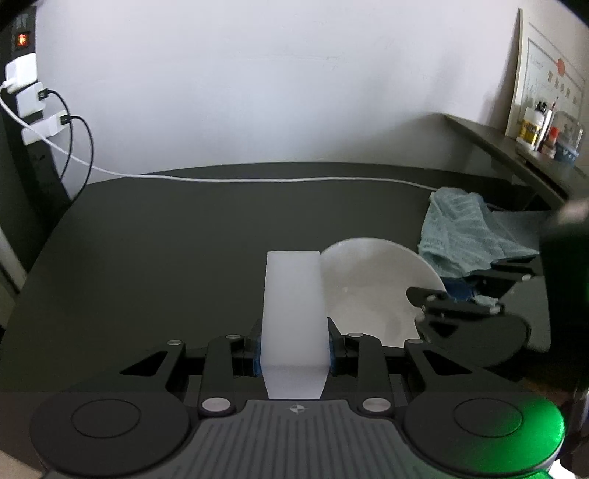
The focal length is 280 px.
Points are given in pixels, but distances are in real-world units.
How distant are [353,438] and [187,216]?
334 millimetres

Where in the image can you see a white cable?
[259, 180]

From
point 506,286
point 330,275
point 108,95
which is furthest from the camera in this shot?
point 108,95

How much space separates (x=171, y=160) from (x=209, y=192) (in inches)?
4.82

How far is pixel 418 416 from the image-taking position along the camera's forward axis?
5.2 cm

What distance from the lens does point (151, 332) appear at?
0.690ft

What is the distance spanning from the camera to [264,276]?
0.27m

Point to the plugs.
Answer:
(31,99)

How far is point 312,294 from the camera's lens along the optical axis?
13.1 centimetres

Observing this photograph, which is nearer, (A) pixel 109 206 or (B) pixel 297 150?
(A) pixel 109 206

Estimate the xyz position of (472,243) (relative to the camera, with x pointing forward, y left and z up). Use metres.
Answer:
(0.324, -0.238, 0.022)

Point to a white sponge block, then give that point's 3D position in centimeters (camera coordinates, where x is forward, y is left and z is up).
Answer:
(293, 313), at (12.3, 0.3, -2.5)

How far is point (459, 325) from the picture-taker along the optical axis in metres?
0.14

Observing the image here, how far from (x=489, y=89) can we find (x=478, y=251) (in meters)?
0.39

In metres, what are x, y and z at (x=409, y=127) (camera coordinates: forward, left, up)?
(0.447, -0.208, 0.249)

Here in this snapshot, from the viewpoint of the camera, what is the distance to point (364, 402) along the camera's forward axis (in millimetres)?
61

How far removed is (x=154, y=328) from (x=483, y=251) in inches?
15.59

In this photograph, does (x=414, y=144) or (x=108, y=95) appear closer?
(x=108, y=95)

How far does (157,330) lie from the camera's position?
213 millimetres

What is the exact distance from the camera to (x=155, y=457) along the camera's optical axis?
1.50 inches
